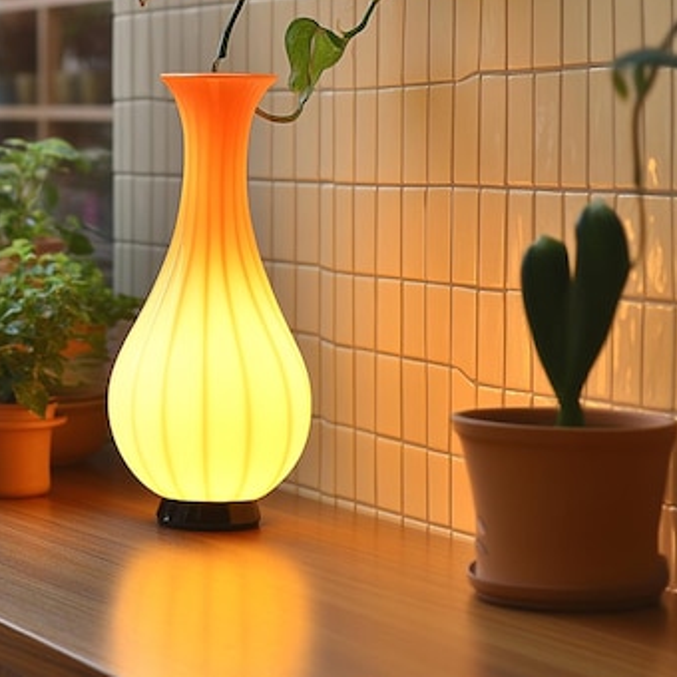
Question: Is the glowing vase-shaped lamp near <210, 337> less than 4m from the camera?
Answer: yes

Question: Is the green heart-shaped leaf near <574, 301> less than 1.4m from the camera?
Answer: no

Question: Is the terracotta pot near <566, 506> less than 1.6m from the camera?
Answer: no

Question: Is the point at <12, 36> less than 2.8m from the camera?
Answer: no

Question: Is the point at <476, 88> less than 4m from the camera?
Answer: yes

